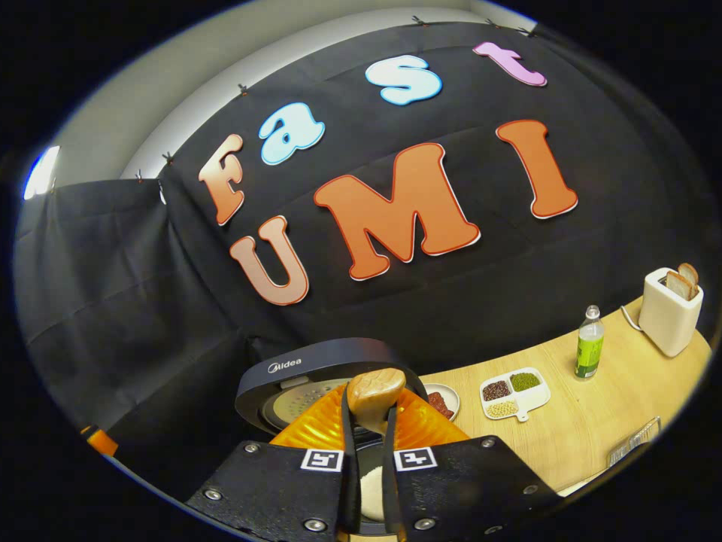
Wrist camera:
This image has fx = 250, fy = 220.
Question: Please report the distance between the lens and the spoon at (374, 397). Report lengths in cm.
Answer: 10.3 cm from the camera.

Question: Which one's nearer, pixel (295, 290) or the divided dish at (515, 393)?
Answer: That's the divided dish at (515, 393).

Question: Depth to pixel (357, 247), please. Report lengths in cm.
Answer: 67.5 cm, roughly.

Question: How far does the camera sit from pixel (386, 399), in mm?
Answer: Close to 103 mm.

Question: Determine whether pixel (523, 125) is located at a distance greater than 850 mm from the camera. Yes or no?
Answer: no

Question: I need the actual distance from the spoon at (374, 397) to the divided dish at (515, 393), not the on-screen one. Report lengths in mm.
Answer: Estimated: 563 mm.

